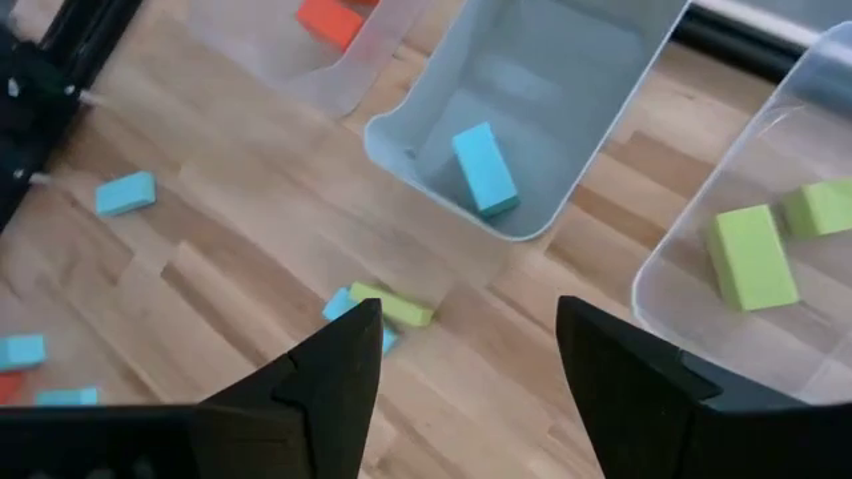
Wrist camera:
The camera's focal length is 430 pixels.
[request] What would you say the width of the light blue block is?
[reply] 1.2 inches
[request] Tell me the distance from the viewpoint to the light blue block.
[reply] 12.4 inches or so.
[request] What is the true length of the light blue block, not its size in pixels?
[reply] Roughly 2.7 inches at its longest.
